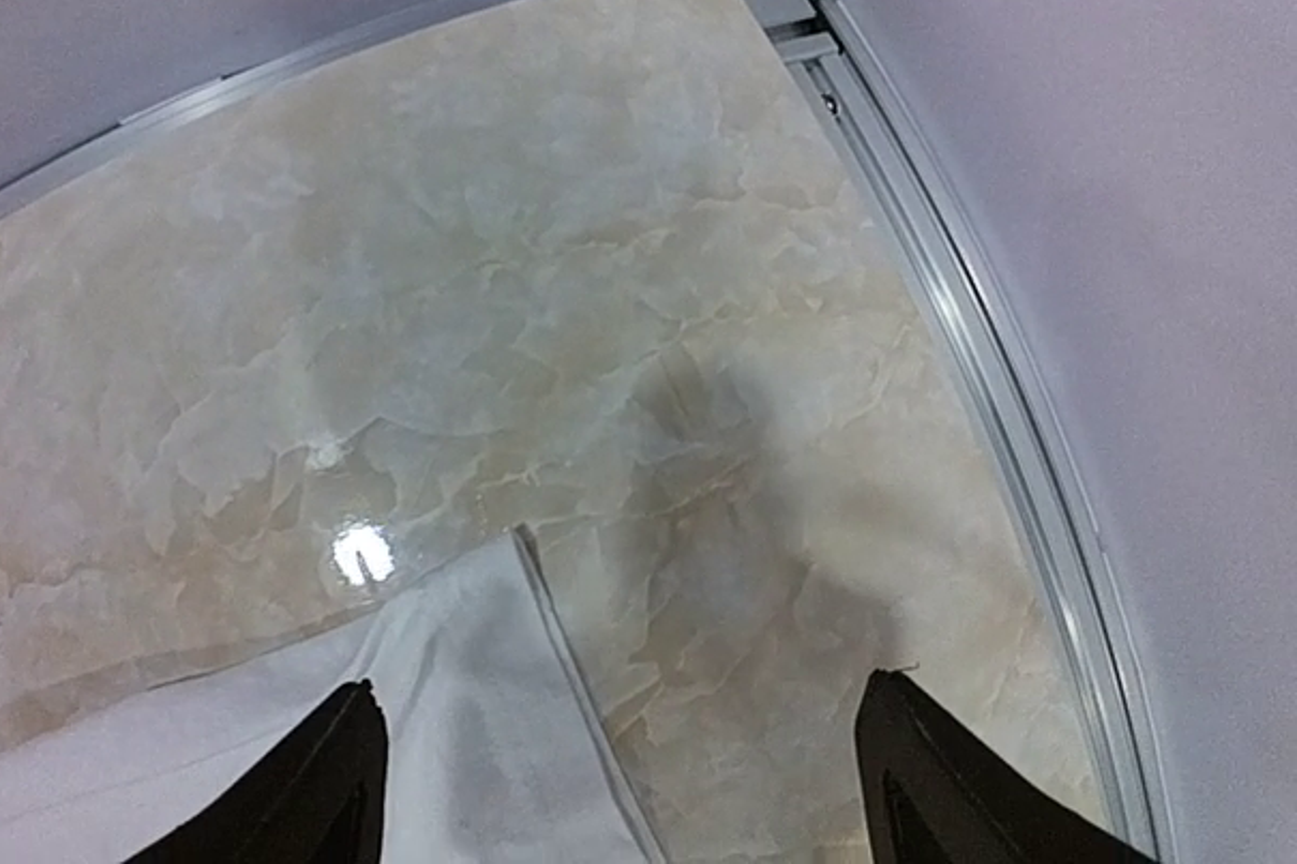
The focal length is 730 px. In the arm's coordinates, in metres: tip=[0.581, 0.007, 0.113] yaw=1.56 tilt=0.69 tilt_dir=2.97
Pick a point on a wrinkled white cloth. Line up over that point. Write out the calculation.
Wrinkled white cloth: at (504, 772)
Going straight down, the gripper lands at: (572, 629)
Error right in the picture ≈ -0.021 m
Error up in the picture ≈ -0.042 m
Picture right, in the arm's axes = (cos(yaw), sin(yaw)) = (cos(1.56), sin(1.56)) = (0.011, 1.000)
Picture up, in the arm's axes = (-sin(yaw), cos(yaw)) = (-1.000, 0.011)
Move = error right * picture right + error up * picture up = -0.021 * (0.011, 1.000) + (-0.042) * (-1.000, 0.011) = (0.042, -0.021) m
Goal = tip + move = (0.581, 0.007) + (0.042, -0.021) = (0.623, -0.014) m
Distance to move = sqrt(0.042^2 + (-0.021)^2) = 0.047 m
Lined up already (within 0.02 m)? 0.047 >= 0.02, so no
